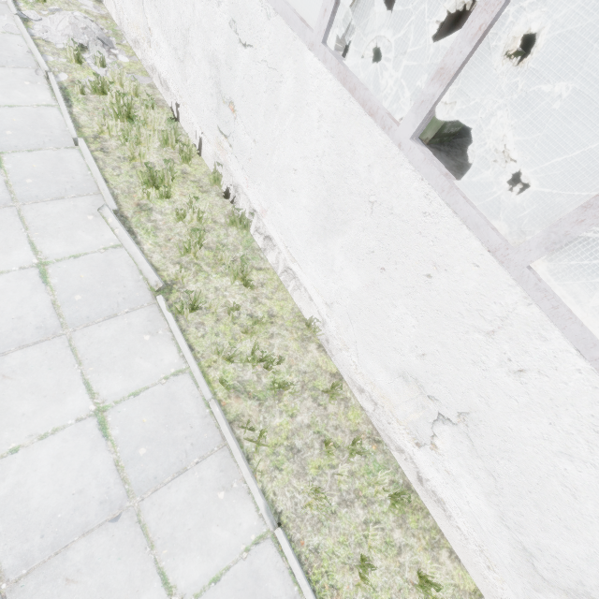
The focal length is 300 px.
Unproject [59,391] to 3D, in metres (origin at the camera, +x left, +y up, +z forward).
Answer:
(2.54, -0.97, 3.16)

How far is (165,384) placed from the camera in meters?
3.54

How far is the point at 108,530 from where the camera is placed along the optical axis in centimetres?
278

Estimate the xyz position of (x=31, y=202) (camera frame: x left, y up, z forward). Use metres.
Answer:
(3.61, 1.30, 4.03)

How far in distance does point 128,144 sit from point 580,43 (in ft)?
49.1

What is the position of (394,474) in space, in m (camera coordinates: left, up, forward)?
(-1.25, -2.31, 3.94)

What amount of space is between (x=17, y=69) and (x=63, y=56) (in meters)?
0.90

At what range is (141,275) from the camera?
4.07 metres

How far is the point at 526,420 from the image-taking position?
8.00 feet

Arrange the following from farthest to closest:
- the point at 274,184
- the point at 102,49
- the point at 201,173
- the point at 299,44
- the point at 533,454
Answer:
the point at 102,49
the point at 201,173
the point at 274,184
the point at 299,44
the point at 533,454

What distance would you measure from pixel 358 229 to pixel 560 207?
10.7 metres

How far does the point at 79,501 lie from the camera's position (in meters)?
2.82

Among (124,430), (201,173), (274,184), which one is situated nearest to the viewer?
(124,430)

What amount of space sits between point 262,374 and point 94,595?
2.44 meters

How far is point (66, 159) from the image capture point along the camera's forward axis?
179 inches

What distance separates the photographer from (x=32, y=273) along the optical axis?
11.9 ft

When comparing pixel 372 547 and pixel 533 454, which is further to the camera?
pixel 372 547

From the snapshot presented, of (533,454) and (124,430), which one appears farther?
(124,430)

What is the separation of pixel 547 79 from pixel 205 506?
52.8ft

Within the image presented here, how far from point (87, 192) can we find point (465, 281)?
507cm

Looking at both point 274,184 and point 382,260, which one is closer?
point 382,260

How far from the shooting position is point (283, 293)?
15.4ft

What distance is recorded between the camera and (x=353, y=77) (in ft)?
8.64
